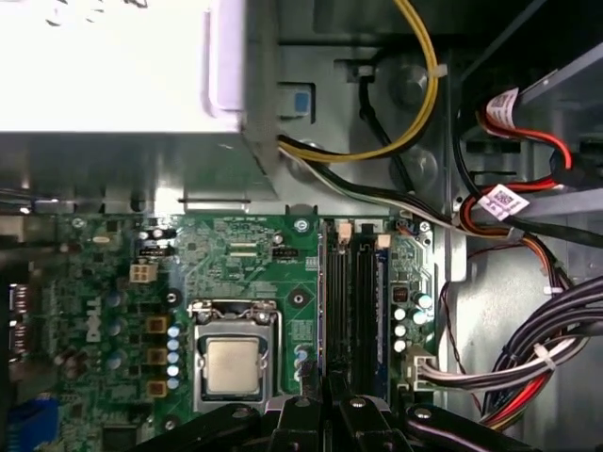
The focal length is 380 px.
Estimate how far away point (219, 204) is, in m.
0.228
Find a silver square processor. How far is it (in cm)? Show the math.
Position in the image: (231, 371)
Opposite edges: (231, 337), (231, 394)
Apparent size = 394 - 337 = 57 px
Actual size ~ 3.3 cm
Depth = focal length * actual size / apparent size = 380 * 3.3 / 57 = 22.0 cm
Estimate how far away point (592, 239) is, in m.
0.156
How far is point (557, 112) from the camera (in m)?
0.175
